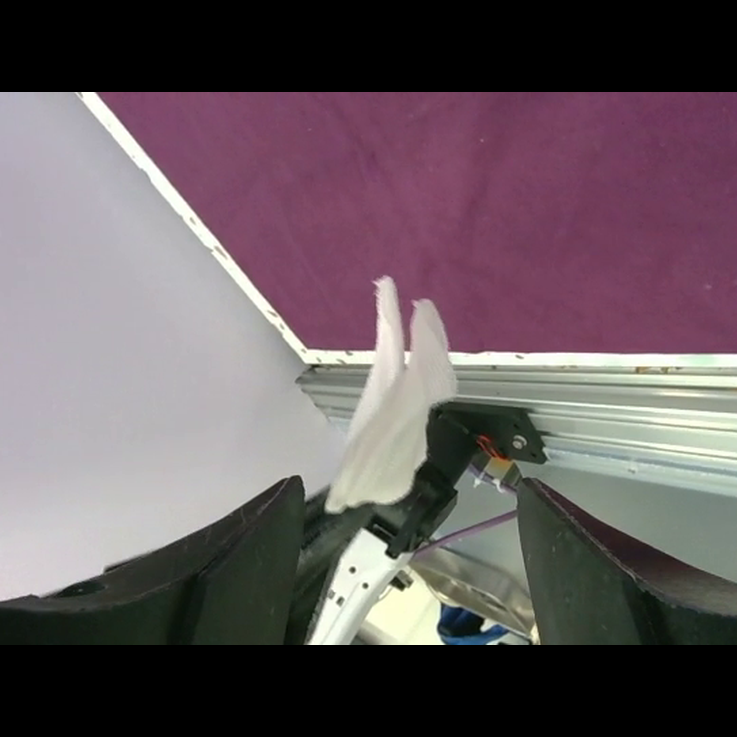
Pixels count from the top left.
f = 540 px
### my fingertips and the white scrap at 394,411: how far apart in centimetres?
2.2 cm

